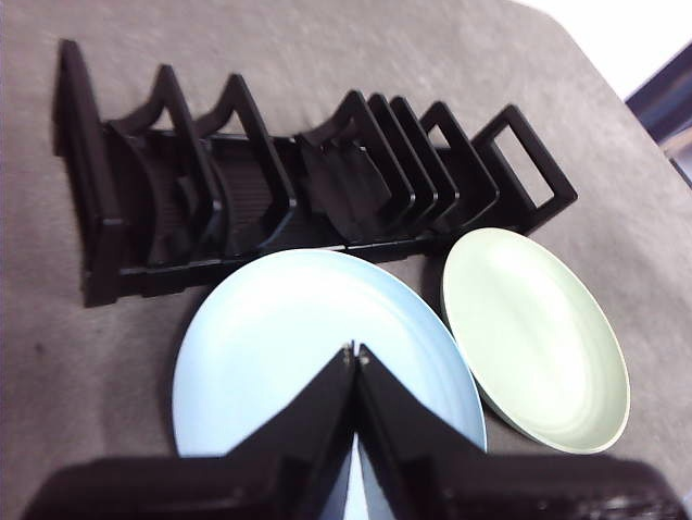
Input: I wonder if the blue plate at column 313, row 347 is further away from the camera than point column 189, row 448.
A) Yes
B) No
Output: A
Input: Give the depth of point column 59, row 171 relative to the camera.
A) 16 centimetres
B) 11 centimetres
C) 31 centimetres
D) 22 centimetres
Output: C
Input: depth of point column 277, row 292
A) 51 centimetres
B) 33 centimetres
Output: B
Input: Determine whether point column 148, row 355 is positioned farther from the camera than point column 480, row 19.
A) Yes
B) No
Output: B
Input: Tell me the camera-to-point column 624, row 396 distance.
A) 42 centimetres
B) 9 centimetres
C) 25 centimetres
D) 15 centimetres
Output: A
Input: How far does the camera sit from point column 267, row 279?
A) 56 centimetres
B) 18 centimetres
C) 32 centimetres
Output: C
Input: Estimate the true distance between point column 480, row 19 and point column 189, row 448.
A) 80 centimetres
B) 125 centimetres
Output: A
